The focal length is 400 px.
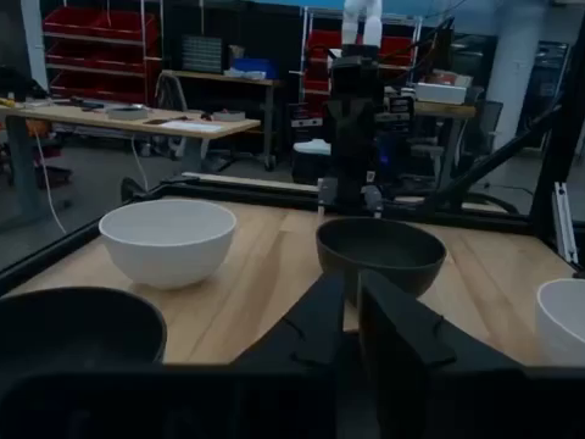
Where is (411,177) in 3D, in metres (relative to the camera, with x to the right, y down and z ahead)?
(0.952, -0.335, 3.100)

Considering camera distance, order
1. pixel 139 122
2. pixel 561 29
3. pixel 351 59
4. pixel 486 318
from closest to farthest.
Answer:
pixel 486 318, pixel 351 59, pixel 139 122, pixel 561 29

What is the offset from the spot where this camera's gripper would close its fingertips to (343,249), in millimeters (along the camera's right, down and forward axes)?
(48, 18, 397)

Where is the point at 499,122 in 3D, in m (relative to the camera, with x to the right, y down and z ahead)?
(2.506, -1.175, 4.608)

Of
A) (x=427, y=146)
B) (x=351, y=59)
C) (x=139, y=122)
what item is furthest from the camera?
(x=427, y=146)

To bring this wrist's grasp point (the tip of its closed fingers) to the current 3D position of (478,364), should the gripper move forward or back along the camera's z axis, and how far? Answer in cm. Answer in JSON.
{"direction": "back", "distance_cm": 5.2}

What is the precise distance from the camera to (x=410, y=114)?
21.99 inches

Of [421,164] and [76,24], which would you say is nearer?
[421,164]

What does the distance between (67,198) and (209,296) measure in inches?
125.98

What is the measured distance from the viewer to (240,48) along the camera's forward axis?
4.599 m

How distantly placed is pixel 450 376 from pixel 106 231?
0.458m

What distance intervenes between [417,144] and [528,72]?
2541 millimetres

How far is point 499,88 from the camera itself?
4.524m

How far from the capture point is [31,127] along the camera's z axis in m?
2.828

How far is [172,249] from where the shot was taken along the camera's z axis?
0.404m

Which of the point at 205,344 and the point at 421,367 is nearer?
the point at 421,367

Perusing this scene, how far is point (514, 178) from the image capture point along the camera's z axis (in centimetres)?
393.9

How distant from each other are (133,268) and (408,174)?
2.944 m

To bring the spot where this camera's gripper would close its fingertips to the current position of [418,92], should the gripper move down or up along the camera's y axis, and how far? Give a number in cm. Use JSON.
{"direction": "up", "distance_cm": 85.9}

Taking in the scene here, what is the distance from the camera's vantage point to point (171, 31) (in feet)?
15.364

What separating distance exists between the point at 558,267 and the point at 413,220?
261 mm

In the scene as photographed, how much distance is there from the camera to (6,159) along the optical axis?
3.559 metres

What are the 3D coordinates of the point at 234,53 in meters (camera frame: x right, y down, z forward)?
(-0.646, -1.875, 4.516)

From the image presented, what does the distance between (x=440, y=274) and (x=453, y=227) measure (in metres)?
0.241

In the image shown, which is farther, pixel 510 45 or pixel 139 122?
pixel 510 45

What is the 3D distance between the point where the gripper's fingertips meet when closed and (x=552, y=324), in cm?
28.8

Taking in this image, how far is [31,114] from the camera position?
2283mm
